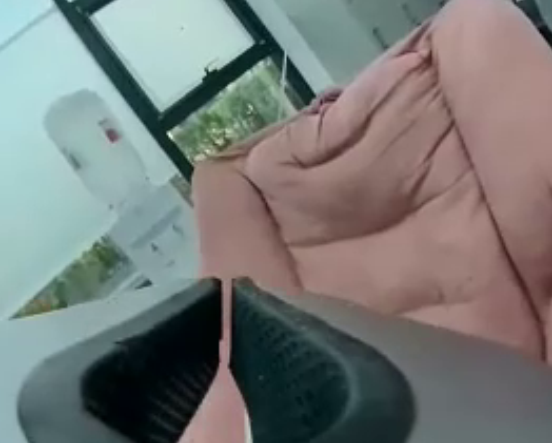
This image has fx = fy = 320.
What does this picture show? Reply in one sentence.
The picture shows a gripper's jaws in front of a cushioned pink seat, with a water dispenser and a dark-framed window in the background.
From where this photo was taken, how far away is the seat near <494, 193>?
39.7 cm
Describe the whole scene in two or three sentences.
A padded pink seat fills much of the right side of a tilted indoor view, with a gripper's grey and black jaws in the foreground. Behind it on the left, a water dispenser with a large bottle on top stands near a pale wall. A dark-framed window shows green foliage outside.
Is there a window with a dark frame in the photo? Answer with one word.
Yes
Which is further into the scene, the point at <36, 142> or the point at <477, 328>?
The point at <36, 142>
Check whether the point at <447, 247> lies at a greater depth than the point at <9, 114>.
No
